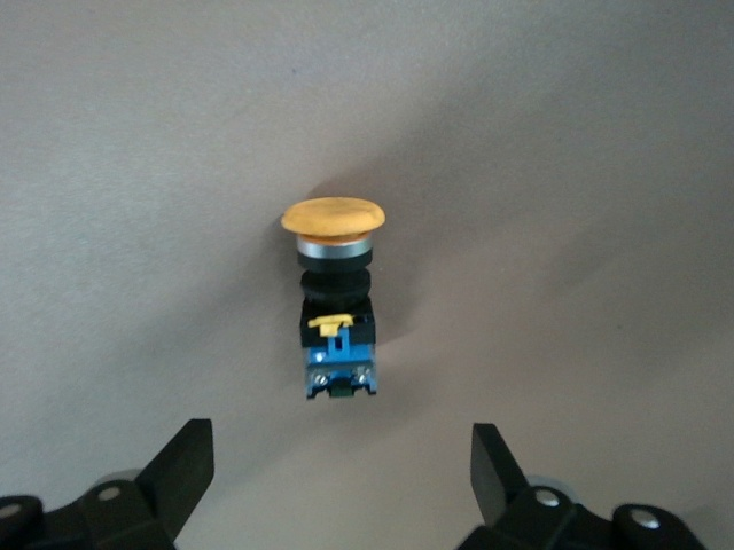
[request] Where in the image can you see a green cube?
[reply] Not in view.
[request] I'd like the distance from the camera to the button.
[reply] 6.5 inches.
